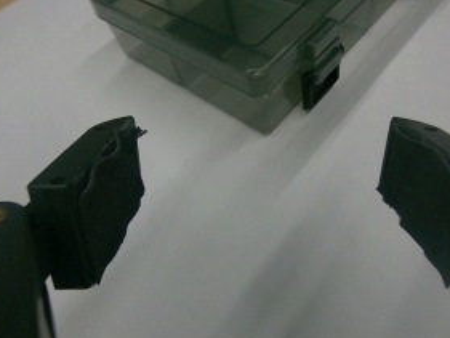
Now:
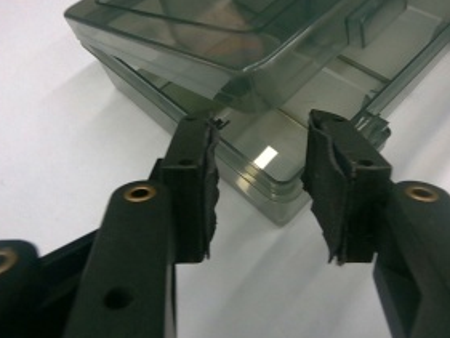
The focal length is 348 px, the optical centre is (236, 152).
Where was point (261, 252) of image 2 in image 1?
[247, 155]
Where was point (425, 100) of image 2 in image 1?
[377, 36]
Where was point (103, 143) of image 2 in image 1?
[119, 94]
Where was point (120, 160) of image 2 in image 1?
[134, 105]
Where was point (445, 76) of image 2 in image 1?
[395, 17]
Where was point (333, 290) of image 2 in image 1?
[304, 174]
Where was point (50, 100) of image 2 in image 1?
[73, 69]
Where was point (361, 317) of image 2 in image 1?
[325, 190]
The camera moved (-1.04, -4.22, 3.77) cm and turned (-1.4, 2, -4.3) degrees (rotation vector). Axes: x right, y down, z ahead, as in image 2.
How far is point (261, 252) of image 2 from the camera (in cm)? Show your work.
Same point in image 1: (247, 155)
Lens distortion: small
With the camera's turn undone = (247, 155) rotated by (1.4, -2, 4.3) degrees = (235, 147)
Shift in y = 147 - 252 = -105 px
Pixels from centre = 147 - 152 = -5 px
Depth = (focal length * move down - pixels from centre * move ahead) / shift = (348 * (-4.22) - (-5) * 3.77) / (-105) = (-1468.56 - (-18.85)) / (-105) = -1449.71 / (-105) = 13.8 cm
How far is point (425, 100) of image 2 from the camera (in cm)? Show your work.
Same point in image 1: (377, 36)
Lens distortion: small
With the camera's turn undone = (377, 36) rotated by (1.4, -2, 4.3) degrees = (373, 39)
Shift in y = 39 - 100 = -61 px
Pixels from centre = 39 - 152 = -113 px
Depth = (focal length * move down - pixels from centre * move ahead) / shift = (348 * (-4.22) - (-113) * 3.77) / (-61) = (-1468.56 - (-426.01)) / (-61) = -1042.55 / (-61) = 17.1 cm
